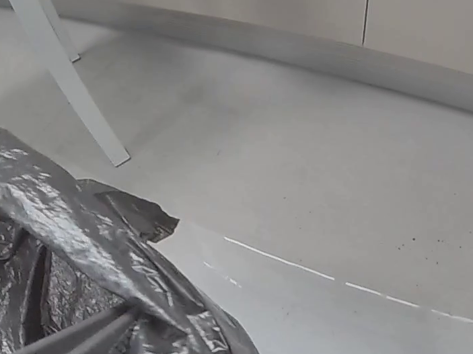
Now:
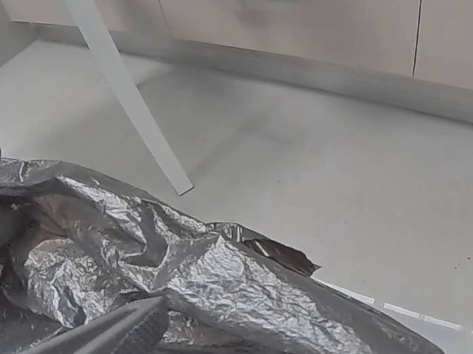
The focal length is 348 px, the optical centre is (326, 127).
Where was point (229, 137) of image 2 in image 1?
[172, 107]
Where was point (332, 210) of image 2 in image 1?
[273, 185]
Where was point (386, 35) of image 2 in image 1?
[335, 1]
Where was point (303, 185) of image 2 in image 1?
[244, 159]
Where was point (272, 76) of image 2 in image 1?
[221, 45]
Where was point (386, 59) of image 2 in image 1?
[335, 27]
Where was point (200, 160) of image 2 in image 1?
[140, 131]
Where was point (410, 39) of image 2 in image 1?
[360, 5]
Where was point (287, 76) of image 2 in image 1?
[237, 45]
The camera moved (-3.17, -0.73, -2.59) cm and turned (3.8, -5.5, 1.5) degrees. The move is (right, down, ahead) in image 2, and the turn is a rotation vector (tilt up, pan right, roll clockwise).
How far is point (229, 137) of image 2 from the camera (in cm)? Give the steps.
Match in image 1: (172, 107)
Lens distortion: too large to triangulate
Depth ≈ 58.1 cm
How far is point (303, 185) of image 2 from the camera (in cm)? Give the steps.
Match in image 1: (244, 159)
Lens distortion: small
Without the rotation = (244, 159) rotated by (-3.8, 5.5, -1.5) degrees = (279, 183)
Parallax in x = 279 - 303 = -24 px
Pixels from centre = 279 - 326 = -47 px
Depth = (focal length · move right - pixels from centre · move ahead) / parallax = (348 · (-3.17) - (-47) · (-2.59)) / (-24) = (-1103.16 - 121.73) / (-24) = -1224.89 / (-24) = 51.0 cm
